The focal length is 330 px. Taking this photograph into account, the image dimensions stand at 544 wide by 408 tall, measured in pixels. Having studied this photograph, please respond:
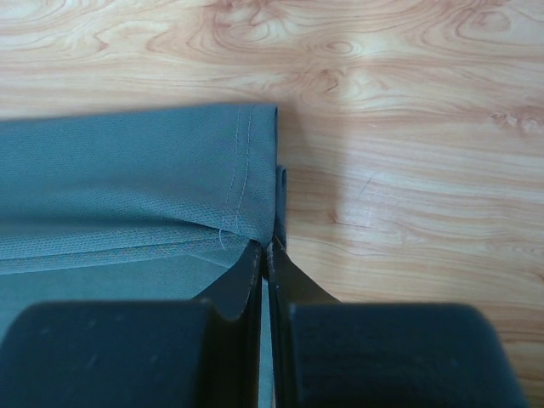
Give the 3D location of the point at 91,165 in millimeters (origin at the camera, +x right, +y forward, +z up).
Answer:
(-111, 206, 23)

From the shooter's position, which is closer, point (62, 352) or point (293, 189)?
point (62, 352)

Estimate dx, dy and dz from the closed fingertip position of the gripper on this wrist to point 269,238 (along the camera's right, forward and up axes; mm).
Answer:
(1, 4, 4)

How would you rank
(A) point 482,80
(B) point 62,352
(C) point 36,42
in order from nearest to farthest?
(B) point 62,352, (A) point 482,80, (C) point 36,42

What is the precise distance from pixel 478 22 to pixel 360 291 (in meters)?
0.156

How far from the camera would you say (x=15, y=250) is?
20.5cm

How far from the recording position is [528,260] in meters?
0.181

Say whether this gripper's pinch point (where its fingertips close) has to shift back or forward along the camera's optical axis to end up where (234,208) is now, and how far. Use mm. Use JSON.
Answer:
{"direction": "forward", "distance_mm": 24}

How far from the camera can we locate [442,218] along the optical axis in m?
0.183

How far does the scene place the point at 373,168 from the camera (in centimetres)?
18.3

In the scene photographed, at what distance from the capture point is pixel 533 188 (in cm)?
17.3

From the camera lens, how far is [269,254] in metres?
0.132

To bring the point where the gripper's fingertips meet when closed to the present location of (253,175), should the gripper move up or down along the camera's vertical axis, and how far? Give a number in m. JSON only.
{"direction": "up", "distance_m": 0.035}

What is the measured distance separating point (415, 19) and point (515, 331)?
0.184 meters

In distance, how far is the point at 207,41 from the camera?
0.182 metres

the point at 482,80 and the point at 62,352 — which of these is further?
the point at 482,80

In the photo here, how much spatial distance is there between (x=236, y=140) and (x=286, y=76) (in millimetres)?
45

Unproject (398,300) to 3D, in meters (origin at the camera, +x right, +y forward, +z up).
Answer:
(0.078, 0.197, -0.059)

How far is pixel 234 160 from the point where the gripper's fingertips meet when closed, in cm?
6.1

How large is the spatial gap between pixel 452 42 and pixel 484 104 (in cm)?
3.6

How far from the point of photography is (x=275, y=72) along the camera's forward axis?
181 mm

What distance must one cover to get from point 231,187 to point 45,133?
0.421ft

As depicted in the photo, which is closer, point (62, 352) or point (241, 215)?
point (62, 352)

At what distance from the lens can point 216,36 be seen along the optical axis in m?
0.181

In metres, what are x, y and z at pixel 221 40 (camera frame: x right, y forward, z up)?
(-0.026, 0.181, 0.090)

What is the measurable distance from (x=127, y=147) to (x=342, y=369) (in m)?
0.201

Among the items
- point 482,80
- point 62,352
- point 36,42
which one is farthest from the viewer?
point 36,42
